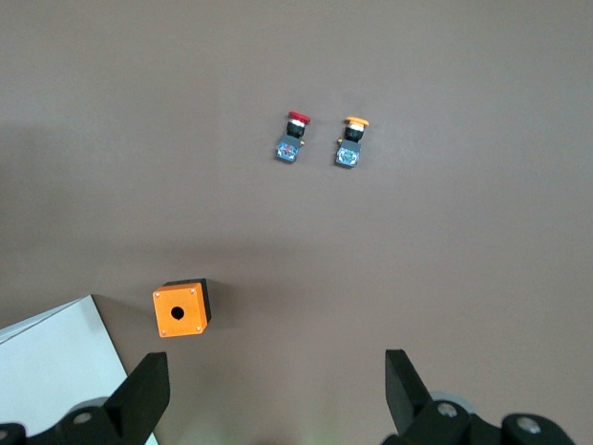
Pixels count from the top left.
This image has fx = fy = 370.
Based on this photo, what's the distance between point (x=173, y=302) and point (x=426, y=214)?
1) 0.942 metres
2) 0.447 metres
2)
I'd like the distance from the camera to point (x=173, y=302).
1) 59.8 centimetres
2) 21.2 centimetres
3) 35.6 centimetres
1)
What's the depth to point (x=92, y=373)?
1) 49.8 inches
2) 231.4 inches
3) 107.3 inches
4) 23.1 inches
4)
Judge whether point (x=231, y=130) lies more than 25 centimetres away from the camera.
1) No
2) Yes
2)
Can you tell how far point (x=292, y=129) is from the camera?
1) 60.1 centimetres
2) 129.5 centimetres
1)
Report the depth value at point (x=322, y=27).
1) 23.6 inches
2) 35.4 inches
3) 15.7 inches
1)
